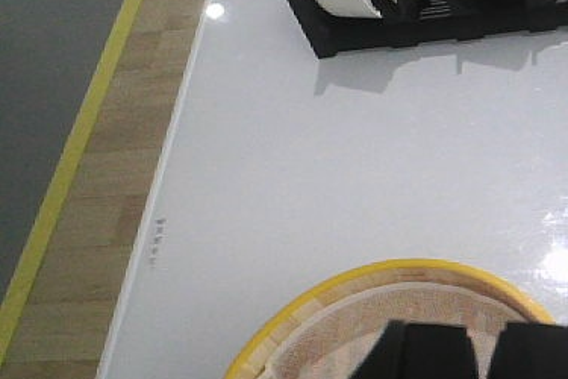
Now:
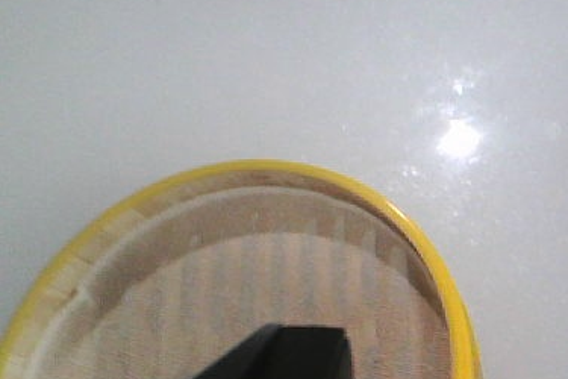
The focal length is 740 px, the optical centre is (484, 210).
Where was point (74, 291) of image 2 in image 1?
[263, 368]
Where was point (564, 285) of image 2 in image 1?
out of view
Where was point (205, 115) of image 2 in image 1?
[367, 223]
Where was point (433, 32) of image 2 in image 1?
[562, 154]
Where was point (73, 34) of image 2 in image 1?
[262, 154]
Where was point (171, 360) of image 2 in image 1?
out of view
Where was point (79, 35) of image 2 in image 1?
[267, 156]
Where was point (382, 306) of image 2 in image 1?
out of view
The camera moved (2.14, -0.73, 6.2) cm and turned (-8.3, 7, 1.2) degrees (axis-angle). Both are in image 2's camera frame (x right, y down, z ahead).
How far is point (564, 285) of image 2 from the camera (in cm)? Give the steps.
In image 1: out of view, so can't triangulate
Estimated depth ≈ 40.1 cm
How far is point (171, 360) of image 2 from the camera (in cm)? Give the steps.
In image 1: out of view, so can't triangulate
Estimated depth ≈ 39.1 cm
